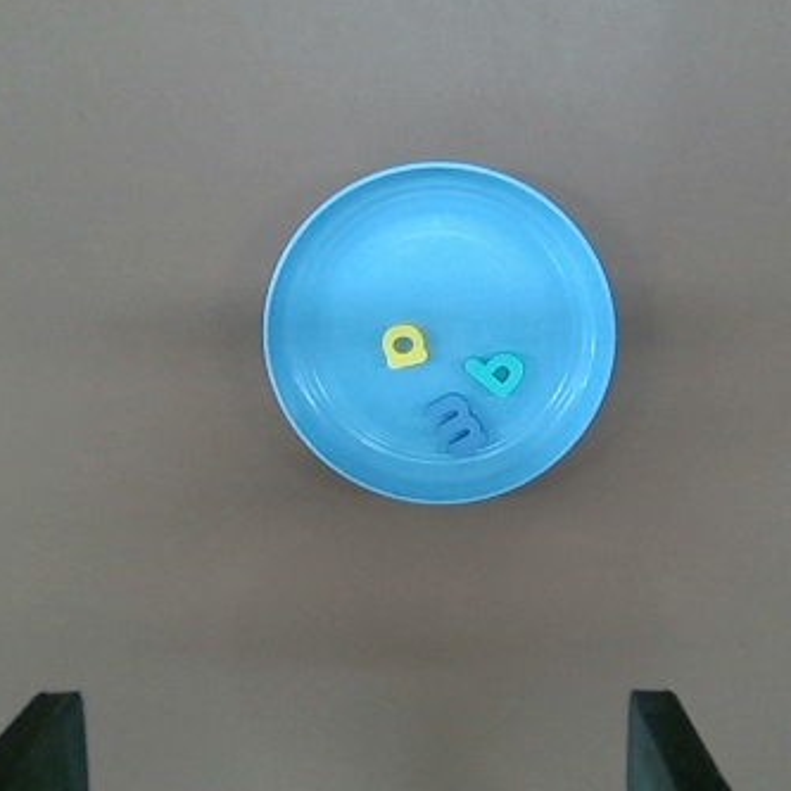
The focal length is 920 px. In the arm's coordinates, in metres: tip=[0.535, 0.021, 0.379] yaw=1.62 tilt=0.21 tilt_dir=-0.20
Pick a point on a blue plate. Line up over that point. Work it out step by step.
Blue plate: at (440, 319)
Where the gripper would land: (433, 284)
Error right in the picture ≈ 0.004 m
Error up in the picture ≈ -0.020 m
Picture right, in the arm's axes = (cos(yaw), sin(yaw)) = (cos(1.62), sin(1.62)) = (-0.049, 0.999)
Picture up, in the arm's axes = (-sin(yaw), cos(yaw)) = (-0.999, -0.049)
Move = error right × picture right + error up × picture up = 0.004 × (-0.049, 0.999) + (-0.020) × (-0.999, -0.049) = (0.020, 0.005) m
Goal = tip + move = (0.535, 0.021) + (0.020, 0.005) = (0.555, 0.026) m
Length of the move = √(0.020² + 0.005²) = 0.021 m
Lined up to begin with (within 0.02 m)? 0.021 ≥ 0.02, so no
